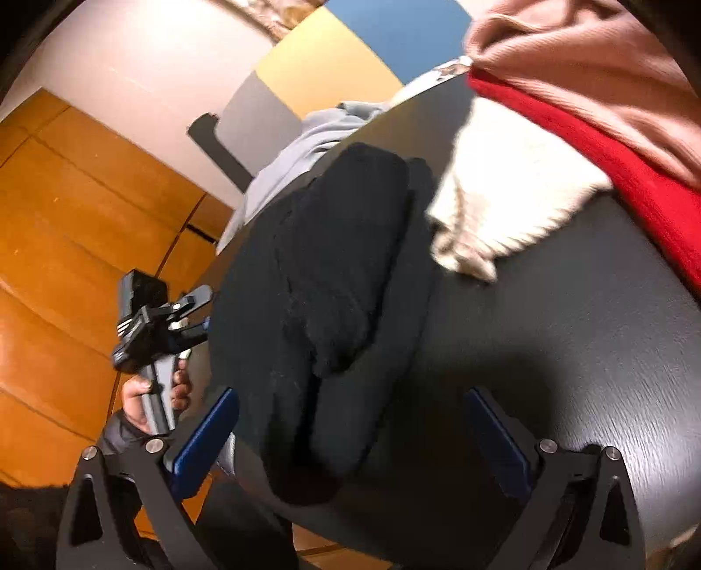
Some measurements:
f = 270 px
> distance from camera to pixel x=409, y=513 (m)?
Roughly 0.113 m.
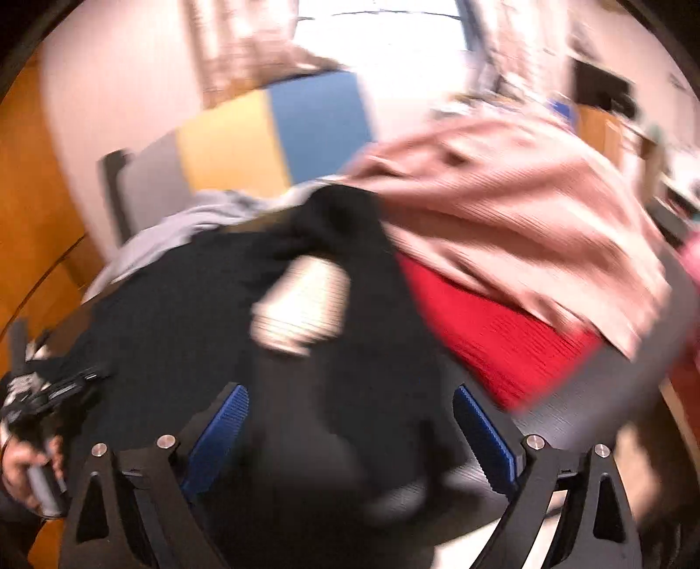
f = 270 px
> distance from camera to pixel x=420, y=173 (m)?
Roughly 0.273 m.
